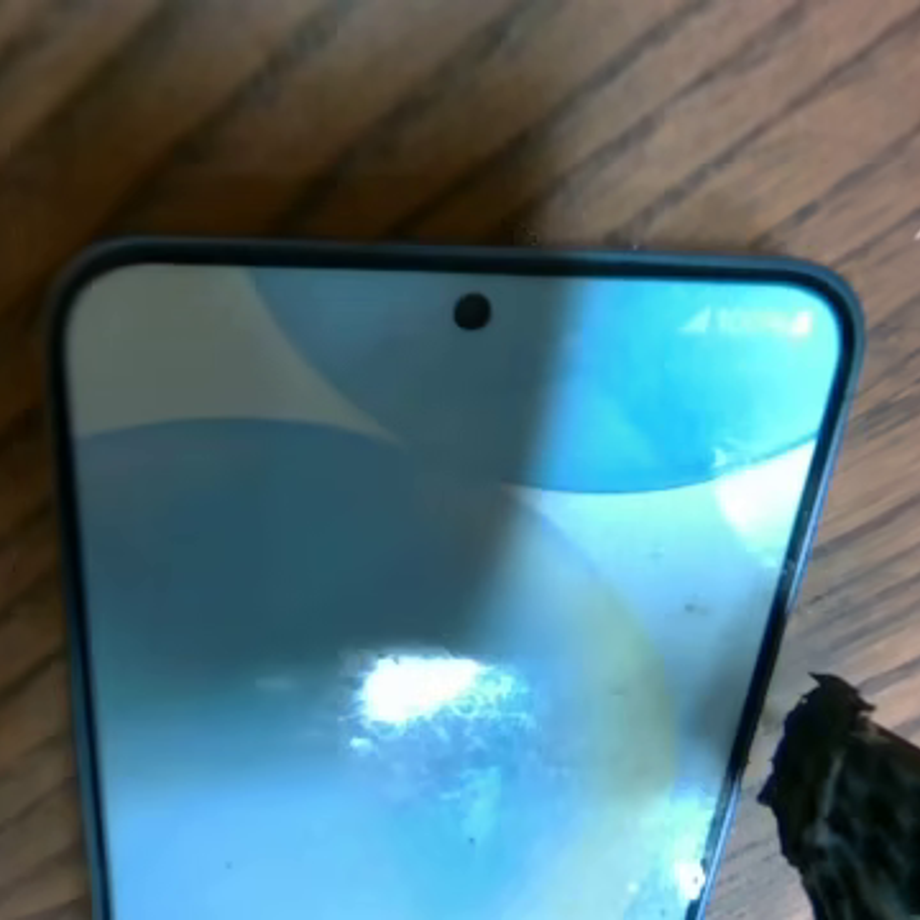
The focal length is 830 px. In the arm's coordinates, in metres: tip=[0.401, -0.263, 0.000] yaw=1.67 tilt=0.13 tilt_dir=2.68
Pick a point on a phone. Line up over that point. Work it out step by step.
Phone: at (448, 463)
Going straight down, the gripper lands at: (331, 750)
Gap right in the picture ≈ 0.012 m
Gap up in the picture ≈ 0.036 m
Picture right, in the arm's axes = (cos(yaw), sin(yaw)) = (cos(1.67), sin(1.67)) = (-0.099, 0.995)
Picture up, in the arm's axes = (-sin(yaw), cos(yaw)) = (-0.995, -0.099)
Move = gap right · picture right + gap up · picture up = 0.012 · (-0.099, 0.995) + 0.036 · (-0.995, -0.099) = (-0.037, 0.008) m
Target = tip + move = (0.401, -0.263) + (-0.037, 0.008) = (0.364, -0.255) m
Distance to move = √((-0.037)² + 0.008²) = 0.038 m
Lined up to begin with (within 0.02 m)? 0.038 ≥ 0.02, so no
